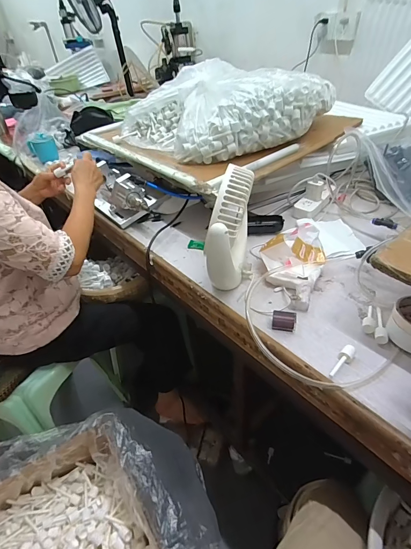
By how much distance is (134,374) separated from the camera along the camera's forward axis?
1.201 m

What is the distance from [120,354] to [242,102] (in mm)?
927

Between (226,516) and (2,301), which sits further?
(226,516)

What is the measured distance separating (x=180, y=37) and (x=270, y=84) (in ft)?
4.063

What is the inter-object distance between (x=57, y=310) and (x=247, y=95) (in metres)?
0.695

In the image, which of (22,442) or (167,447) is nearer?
(167,447)

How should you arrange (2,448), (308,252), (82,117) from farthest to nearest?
(82,117) > (2,448) > (308,252)

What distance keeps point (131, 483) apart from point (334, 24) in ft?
5.761

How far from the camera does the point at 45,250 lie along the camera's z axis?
60.6cm

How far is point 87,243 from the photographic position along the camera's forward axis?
69.6 cm

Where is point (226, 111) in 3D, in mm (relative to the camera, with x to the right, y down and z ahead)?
(49, -387, 757)

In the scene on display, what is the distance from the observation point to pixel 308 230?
64.7cm

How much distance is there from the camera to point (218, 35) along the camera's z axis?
75.37 inches

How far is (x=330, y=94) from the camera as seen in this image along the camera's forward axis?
0.901 m

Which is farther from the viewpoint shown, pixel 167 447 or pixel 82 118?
pixel 82 118

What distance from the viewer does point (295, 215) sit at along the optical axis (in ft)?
2.663

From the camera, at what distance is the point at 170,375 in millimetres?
1028

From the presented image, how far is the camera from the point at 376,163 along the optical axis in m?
0.791

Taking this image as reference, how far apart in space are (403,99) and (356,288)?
2.965 feet

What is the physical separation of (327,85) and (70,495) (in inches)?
47.58

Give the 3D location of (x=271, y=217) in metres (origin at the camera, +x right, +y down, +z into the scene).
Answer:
(0.162, -0.141, 0.788)

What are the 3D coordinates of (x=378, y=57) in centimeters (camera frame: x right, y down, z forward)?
(69.5, -86.9, 128.1)

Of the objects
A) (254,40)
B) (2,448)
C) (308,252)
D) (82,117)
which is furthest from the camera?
(254,40)
